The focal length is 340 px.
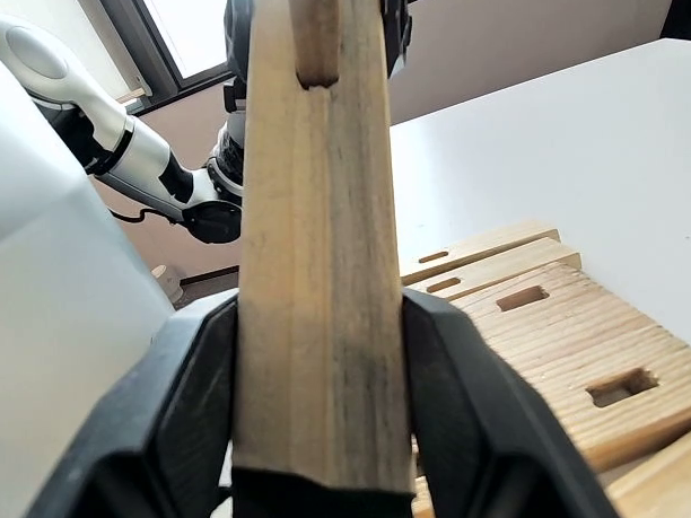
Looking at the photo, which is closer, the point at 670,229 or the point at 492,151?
the point at 670,229

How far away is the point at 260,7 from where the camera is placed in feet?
0.376

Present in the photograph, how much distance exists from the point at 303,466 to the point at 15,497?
0.198 meters

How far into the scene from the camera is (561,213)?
0.365m

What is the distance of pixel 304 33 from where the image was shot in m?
0.098

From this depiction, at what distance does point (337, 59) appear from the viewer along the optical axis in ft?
0.335

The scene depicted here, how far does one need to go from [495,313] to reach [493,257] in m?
0.074

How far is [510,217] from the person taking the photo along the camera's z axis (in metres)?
0.390

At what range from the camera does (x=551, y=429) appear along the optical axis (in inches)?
2.06

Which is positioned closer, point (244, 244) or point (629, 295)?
point (244, 244)

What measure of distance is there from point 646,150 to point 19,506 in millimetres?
619

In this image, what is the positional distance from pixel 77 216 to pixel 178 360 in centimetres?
21.3

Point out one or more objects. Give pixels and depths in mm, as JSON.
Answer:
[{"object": "long leg", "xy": [323, 269], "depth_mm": 85}]

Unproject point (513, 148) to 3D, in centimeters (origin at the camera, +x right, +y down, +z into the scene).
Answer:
(24.3, -16.0, 51.7)

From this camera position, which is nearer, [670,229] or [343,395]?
[343,395]

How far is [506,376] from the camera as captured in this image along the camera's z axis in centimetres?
6.1

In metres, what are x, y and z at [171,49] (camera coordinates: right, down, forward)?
(-0.679, -0.816, 1.351)

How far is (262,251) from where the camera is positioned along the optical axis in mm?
89
